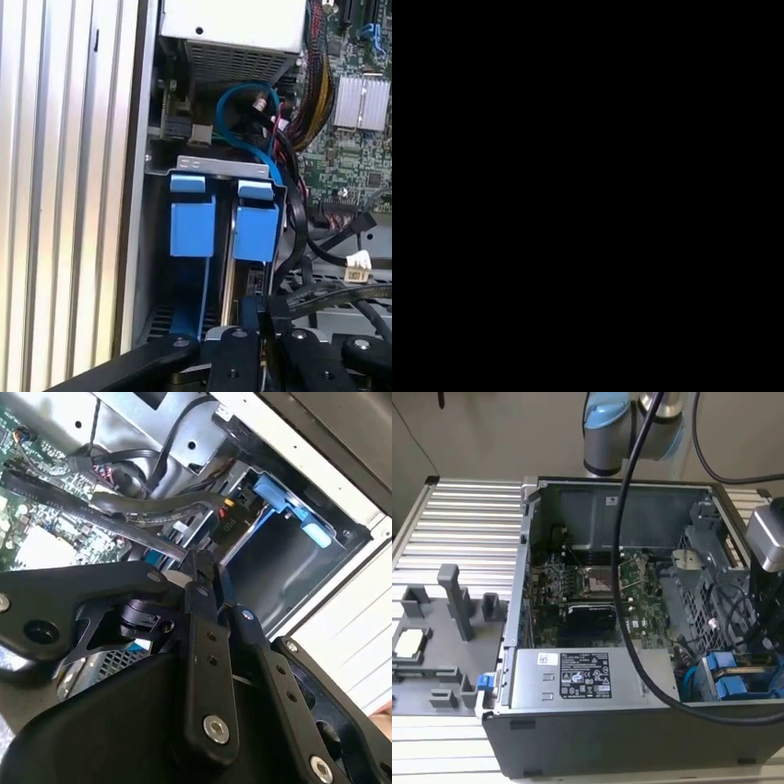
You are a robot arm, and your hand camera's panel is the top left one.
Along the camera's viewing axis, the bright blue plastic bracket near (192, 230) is 18 centimeters out.
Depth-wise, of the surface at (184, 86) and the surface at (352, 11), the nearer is the surface at (184, 86).
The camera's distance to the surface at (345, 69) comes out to 29 centimeters.
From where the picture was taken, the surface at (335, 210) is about 30 centimeters away.
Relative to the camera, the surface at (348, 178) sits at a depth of 30 centimeters.
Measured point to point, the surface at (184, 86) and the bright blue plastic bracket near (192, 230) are 8 centimeters apart.
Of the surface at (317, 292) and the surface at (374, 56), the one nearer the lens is the surface at (317, 292).
